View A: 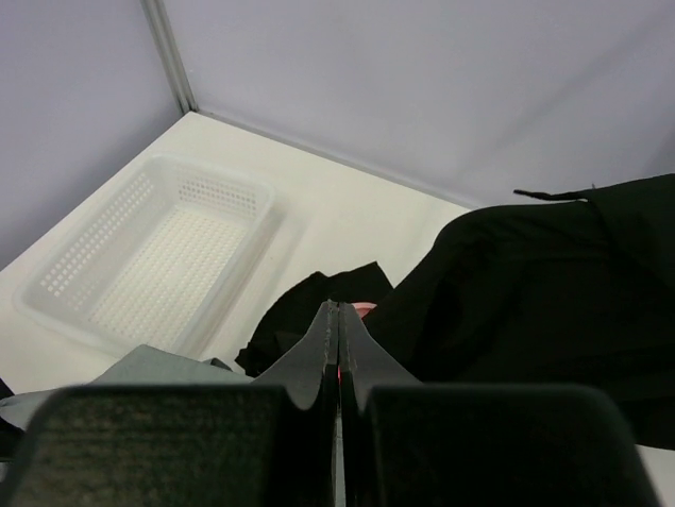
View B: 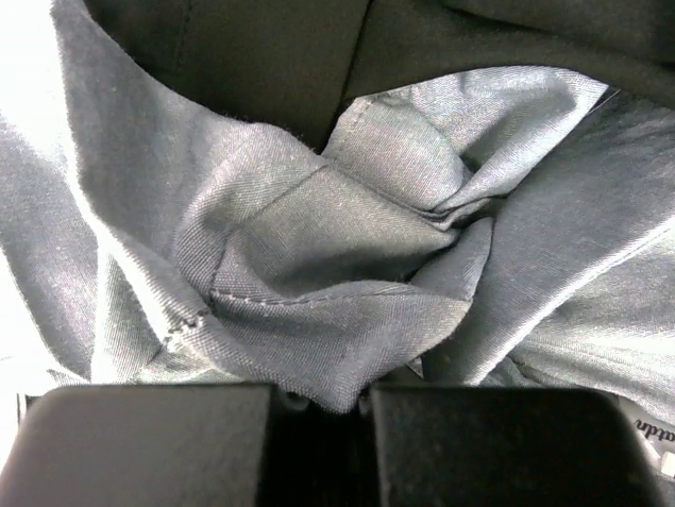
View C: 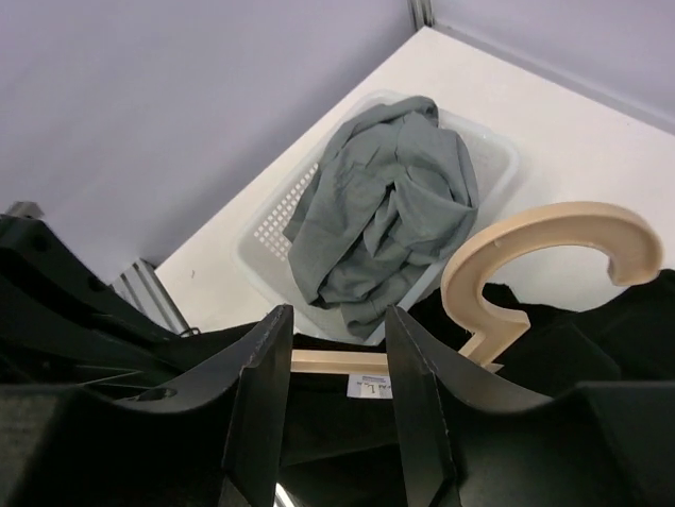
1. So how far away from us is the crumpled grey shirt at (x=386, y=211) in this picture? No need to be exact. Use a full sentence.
Looking through the camera, the crumpled grey shirt at (x=386, y=211) is about 0.50 meters away.
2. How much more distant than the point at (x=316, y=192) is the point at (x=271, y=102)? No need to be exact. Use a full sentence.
The depth gap between the point at (x=316, y=192) and the farther point at (x=271, y=102) is 0.23 meters.
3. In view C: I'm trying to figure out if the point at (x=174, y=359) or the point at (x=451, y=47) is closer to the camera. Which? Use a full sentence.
In the comparison between the point at (x=174, y=359) and the point at (x=451, y=47), the closer to the camera is the point at (x=174, y=359).
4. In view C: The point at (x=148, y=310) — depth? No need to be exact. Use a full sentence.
The point at (x=148, y=310) appears at a camera distance of 0.72 meters.
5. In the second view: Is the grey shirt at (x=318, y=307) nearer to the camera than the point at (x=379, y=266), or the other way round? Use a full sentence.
In the depth comparison of the point at (x=379, y=266) and the grey shirt at (x=318, y=307), the closer one is the grey shirt at (x=318, y=307).
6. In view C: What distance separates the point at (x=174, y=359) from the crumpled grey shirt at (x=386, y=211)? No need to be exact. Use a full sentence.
The direct distance between the point at (x=174, y=359) and the crumpled grey shirt at (x=386, y=211) works out to 0.33 meters.
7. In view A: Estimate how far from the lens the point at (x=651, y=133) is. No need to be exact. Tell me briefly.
The camera depth at the point at (x=651, y=133) is 0.58 meters.
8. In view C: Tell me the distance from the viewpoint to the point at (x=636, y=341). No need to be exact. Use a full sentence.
From where the picture was taken, the point at (x=636, y=341) is about 0.46 meters away.
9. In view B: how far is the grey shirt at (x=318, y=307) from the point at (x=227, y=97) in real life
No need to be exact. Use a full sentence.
The distance separating the point at (x=227, y=97) and the grey shirt at (x=318, y=307) is roughly 0.08 meters.
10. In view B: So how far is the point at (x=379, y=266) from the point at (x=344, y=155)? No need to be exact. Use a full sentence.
Taking depth into account, the point at (x=379, y=266) and the point at (x=344, y=155) are 0.03 meters apart.
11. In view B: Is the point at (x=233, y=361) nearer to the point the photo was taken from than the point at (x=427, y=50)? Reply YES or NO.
YES
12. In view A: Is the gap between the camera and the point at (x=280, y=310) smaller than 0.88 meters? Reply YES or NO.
YES
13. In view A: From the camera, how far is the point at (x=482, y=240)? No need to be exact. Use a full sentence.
The camera is separated from the point at (x=482, y=240) by 0.25 meters.
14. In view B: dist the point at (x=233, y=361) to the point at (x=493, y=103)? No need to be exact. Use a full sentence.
The segment joining the point at (x=233, y=361) and the point at (x=493, y=103) has a length of 0.10 meters.
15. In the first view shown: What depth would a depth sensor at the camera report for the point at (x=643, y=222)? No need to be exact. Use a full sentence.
Looking through the camera, the point at (x=643, y=222) is about 0.20 meters away.
